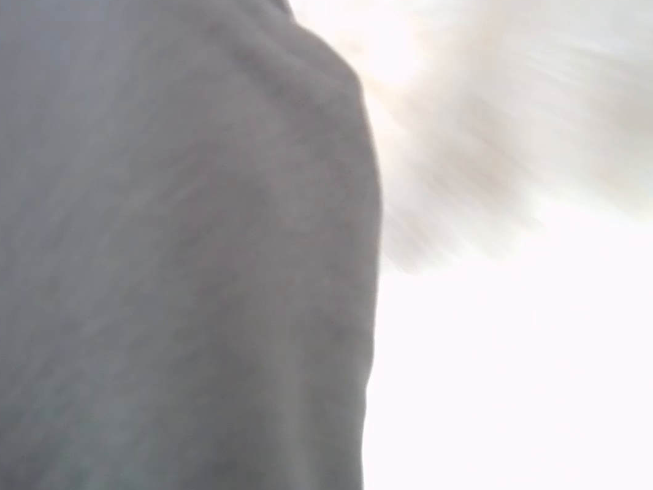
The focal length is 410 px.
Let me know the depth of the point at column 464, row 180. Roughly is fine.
About 0.15 meters
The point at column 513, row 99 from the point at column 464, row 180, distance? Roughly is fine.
About 0.03 meters
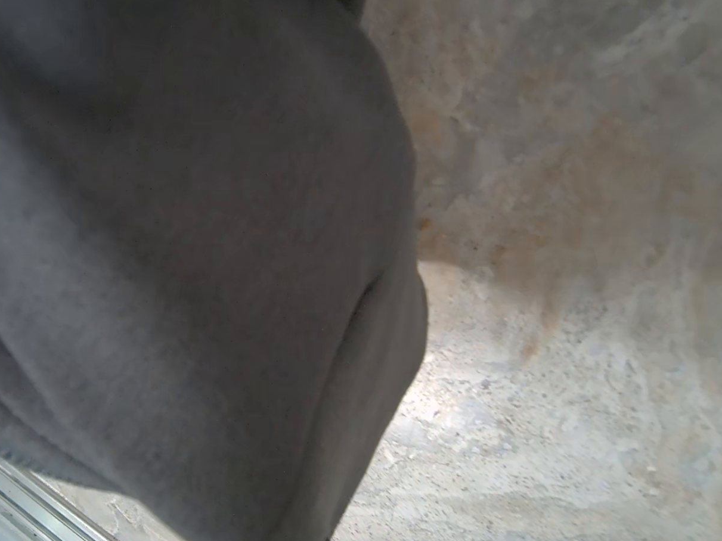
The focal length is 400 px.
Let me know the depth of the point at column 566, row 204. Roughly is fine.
About 0.14 meters
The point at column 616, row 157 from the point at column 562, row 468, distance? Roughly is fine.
About 0.10 meters
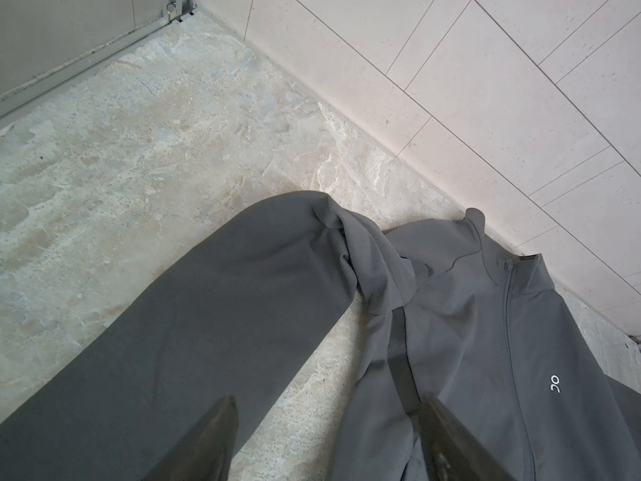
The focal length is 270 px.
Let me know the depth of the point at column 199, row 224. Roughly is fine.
About 0.25 meters
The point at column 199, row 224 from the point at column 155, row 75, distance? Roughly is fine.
About 0.18 meters
